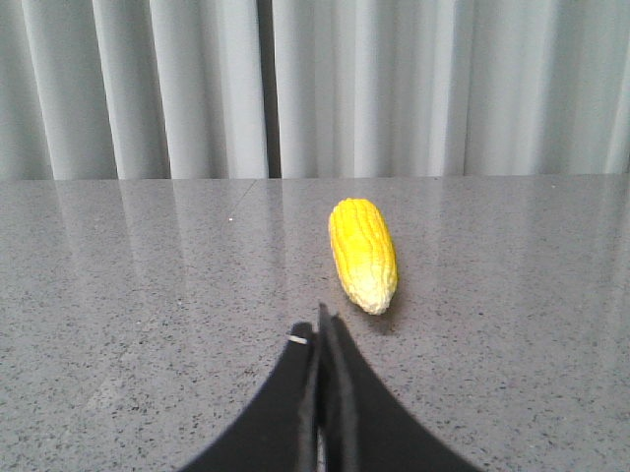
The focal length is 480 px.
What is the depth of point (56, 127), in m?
0.748
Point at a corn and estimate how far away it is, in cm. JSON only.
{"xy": [363, 252], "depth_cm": 35.4}
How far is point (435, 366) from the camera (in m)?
0.288
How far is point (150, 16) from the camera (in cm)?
70.5
